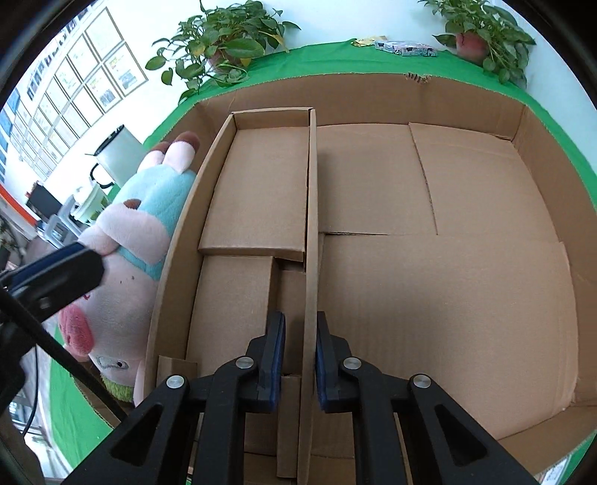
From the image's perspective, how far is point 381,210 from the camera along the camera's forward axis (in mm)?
159

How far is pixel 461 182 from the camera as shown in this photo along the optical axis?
15.6 cm

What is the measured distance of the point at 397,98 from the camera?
165 millimetres

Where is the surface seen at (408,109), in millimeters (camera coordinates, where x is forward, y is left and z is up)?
(175, -111, 149)

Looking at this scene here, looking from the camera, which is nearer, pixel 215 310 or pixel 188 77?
pixel 215 310

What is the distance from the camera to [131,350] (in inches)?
3.15

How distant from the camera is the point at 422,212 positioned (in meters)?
0.153

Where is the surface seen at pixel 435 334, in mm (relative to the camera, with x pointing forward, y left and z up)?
(113, -81, -45)

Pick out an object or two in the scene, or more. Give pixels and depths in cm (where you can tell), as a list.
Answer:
- large open cardboard box (522, 123)
- teal shirt (160, 191)
- narrow cardboard insert tray (257, 194): 13.1 cm

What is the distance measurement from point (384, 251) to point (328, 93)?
156 mm

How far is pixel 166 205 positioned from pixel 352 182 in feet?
0.454

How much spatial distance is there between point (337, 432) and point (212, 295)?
102mm

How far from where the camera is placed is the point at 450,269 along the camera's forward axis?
5.08 inches

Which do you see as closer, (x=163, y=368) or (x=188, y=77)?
(x=163, y=368)

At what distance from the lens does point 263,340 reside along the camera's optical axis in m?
0.088

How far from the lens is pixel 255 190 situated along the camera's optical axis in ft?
0.434

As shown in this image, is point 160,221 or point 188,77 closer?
point 160,221

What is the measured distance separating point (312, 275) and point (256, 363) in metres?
0.044
